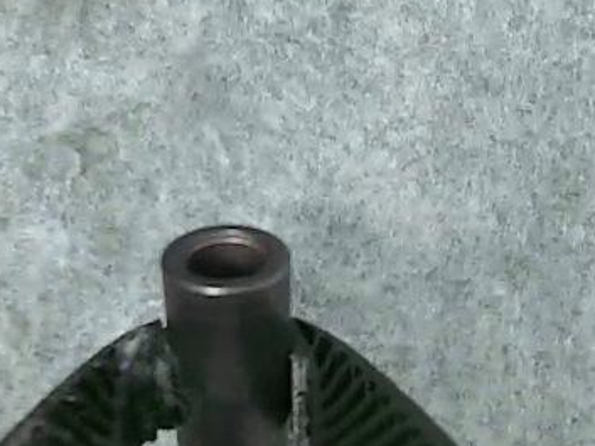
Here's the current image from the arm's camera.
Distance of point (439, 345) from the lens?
approx. 17.1 centimeters
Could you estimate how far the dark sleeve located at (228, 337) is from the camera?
approx. 11.4 centimeters
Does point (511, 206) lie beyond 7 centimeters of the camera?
yes
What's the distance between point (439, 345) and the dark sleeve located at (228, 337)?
approx. 7.2 centimeters
